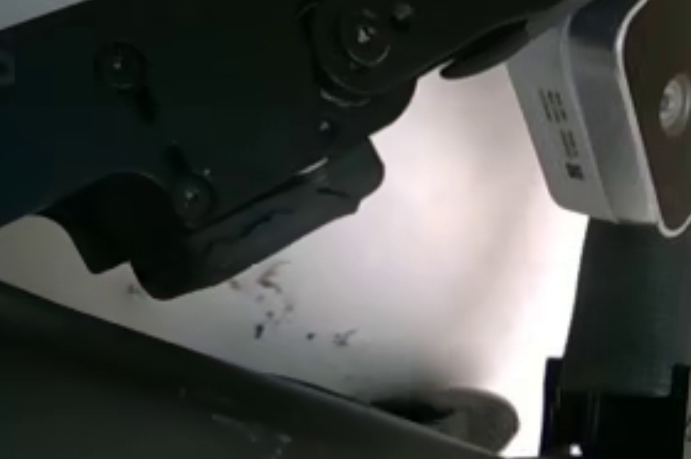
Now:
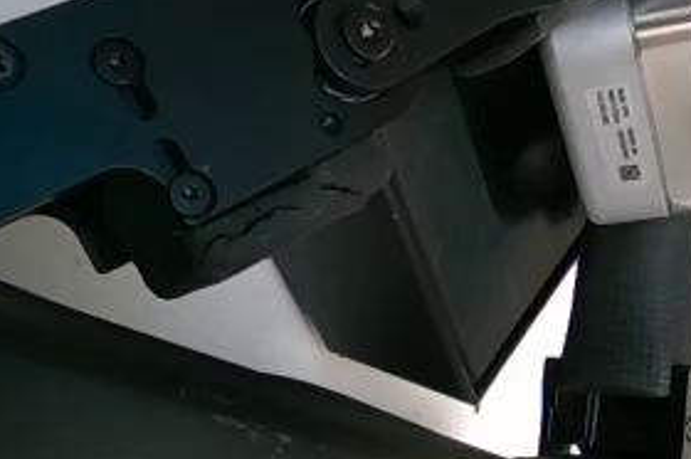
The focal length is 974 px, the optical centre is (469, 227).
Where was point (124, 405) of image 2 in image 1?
on the gripper
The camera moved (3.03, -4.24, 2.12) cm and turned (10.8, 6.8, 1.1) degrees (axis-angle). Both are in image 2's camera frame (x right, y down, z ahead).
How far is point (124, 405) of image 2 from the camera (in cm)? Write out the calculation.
Match in image 1: it moves with the camera, so can't triangulate
Estimated depth ≈ 6.0 cm
